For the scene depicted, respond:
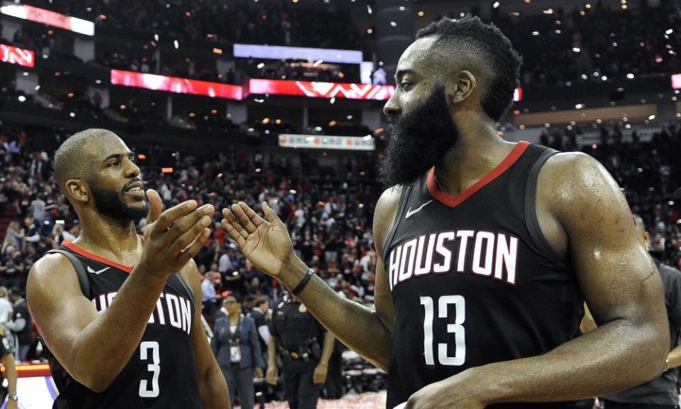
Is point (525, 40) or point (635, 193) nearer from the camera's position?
point (635, 193)

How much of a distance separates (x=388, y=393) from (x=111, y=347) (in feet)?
2.91

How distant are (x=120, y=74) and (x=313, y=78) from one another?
9.61 meters

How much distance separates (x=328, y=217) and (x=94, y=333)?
71.9 ft

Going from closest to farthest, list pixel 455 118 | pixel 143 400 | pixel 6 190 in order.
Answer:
pixel 455 118 < pixel 143 400 < pixel 6 190

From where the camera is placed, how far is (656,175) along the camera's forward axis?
28875 millimetres

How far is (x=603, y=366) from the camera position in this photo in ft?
6.15

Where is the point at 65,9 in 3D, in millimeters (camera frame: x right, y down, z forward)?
(-12326, -8732, 33594)

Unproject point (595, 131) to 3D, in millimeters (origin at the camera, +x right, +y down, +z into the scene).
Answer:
(12031, -3464, 35344)

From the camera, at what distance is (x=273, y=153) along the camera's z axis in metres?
36.8

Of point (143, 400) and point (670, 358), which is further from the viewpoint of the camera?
point (670, 358)

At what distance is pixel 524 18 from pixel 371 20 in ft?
30.0

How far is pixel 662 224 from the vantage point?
2323cm

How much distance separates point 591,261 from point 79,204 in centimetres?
242

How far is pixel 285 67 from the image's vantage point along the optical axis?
1522 inches

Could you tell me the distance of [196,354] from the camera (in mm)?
3594

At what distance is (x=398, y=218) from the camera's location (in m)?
2.51

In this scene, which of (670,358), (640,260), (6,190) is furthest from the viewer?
(6,190)

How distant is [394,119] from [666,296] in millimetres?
2843

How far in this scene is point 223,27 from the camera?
1543 inches

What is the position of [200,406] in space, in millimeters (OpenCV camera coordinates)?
(-629, 905, 3361)

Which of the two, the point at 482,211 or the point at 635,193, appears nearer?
the point at 482,211

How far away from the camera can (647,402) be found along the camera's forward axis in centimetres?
442
